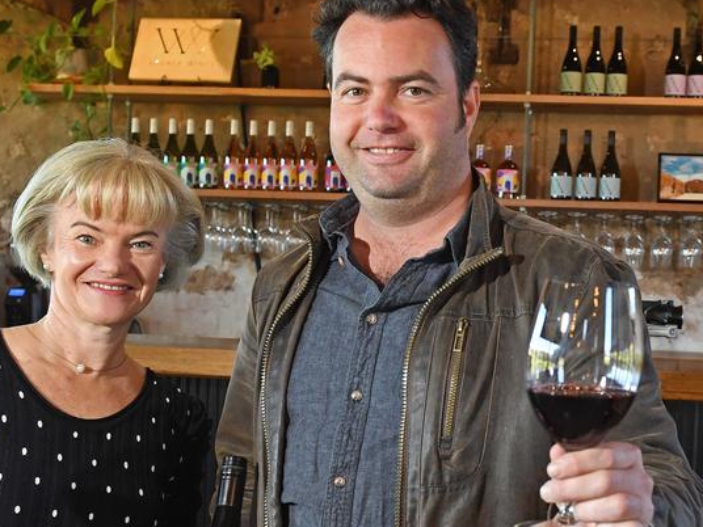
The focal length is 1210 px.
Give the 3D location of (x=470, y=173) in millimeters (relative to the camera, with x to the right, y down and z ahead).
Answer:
(164, -124, 1673)

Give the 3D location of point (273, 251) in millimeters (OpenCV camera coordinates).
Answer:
(-345, -55, 5327)

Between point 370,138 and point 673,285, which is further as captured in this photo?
point 673,285

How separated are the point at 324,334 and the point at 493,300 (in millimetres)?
230

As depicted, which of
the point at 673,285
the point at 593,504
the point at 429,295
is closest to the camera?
the point at 593,504

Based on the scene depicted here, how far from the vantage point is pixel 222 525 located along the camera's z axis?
5.25 feet

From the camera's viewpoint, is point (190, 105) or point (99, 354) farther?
point (190, 105)

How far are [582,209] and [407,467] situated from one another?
3542 millimetres

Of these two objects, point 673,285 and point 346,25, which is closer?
point 346,25

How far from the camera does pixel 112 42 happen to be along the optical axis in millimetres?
5554

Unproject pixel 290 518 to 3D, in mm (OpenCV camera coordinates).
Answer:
(-79, 330, 1562)

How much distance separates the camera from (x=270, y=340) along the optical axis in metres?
1.63

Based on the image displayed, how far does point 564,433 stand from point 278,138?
437 centimetres

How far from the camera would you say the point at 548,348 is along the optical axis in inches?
45.4

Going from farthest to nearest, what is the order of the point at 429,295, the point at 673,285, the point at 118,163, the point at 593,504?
the point at 673,285 > the point at 118,163 > the point at 429,295 > the point at 593,504

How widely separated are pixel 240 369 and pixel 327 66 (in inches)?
17.9

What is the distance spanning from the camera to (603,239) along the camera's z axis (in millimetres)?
4902

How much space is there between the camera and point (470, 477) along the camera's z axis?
1462 mm

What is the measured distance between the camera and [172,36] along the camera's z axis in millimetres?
5238

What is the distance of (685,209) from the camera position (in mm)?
4821

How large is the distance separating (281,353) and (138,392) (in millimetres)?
401

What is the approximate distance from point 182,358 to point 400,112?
6.01 ft

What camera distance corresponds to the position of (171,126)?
5147mm
